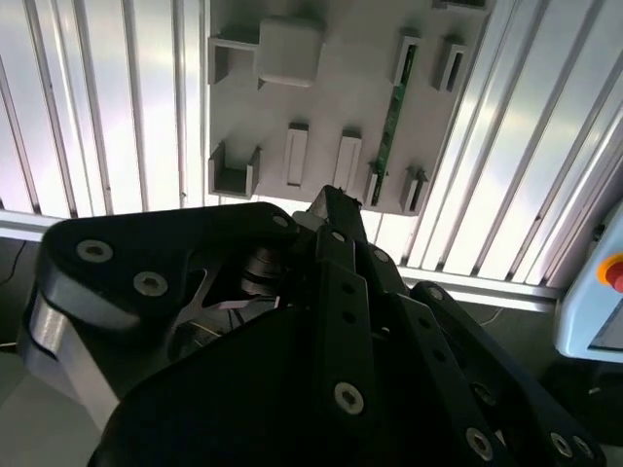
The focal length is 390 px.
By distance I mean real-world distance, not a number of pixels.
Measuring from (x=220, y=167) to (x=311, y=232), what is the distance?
23.8cm

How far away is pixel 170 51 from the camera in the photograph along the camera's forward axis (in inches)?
12.55

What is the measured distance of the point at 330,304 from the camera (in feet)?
0.285

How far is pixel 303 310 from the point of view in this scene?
0.301ft

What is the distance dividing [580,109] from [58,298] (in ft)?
1.296

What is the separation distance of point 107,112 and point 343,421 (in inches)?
14.61

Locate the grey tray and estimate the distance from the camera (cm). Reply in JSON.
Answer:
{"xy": [340, 96], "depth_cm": 32.5}

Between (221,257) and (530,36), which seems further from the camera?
(530,36)

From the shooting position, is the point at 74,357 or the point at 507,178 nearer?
the point at 74,357

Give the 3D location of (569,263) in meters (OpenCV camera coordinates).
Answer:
(0.278, 0.035, 0.408)

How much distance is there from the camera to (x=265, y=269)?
0.114 m

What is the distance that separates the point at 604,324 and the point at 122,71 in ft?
1.751

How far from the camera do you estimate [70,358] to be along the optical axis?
75 mm

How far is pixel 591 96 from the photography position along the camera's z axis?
321 millimetres

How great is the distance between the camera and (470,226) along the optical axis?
393 mm

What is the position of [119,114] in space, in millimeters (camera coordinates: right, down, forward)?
(-174, -106, 349)

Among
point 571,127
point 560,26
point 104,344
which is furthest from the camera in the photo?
point 571,127

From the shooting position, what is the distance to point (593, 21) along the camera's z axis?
293 mm
